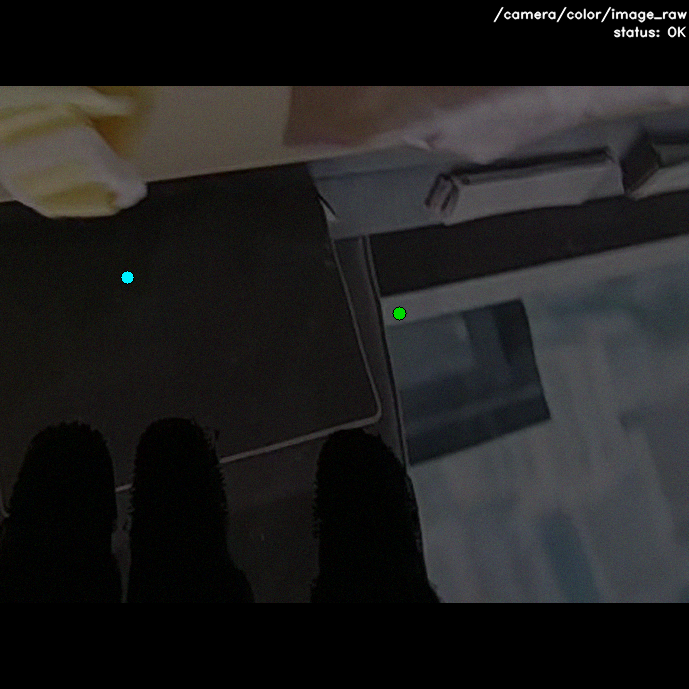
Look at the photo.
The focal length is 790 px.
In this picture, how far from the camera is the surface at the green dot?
It's about 0.729m away.
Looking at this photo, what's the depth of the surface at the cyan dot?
Roughly 0.600m.
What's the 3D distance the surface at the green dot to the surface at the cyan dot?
About 0.253m apart.
